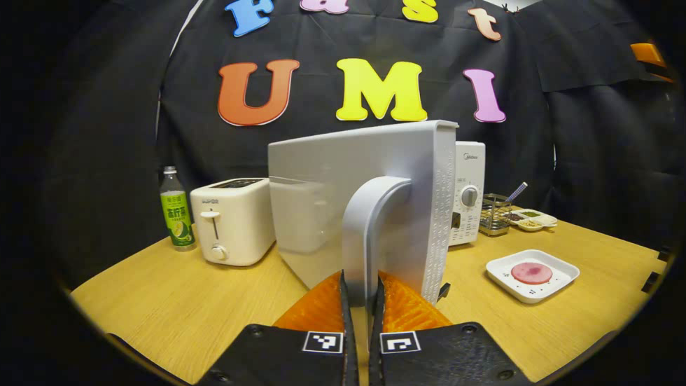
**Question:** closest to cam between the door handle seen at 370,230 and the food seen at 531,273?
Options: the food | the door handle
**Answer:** the door handle

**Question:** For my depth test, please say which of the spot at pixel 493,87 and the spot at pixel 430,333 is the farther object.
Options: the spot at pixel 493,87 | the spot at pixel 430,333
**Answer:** the spot at pixel 493,87

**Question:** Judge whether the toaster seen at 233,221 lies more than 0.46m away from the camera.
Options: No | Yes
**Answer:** No

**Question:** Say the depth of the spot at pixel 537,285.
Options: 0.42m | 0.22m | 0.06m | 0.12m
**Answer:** 0.22m

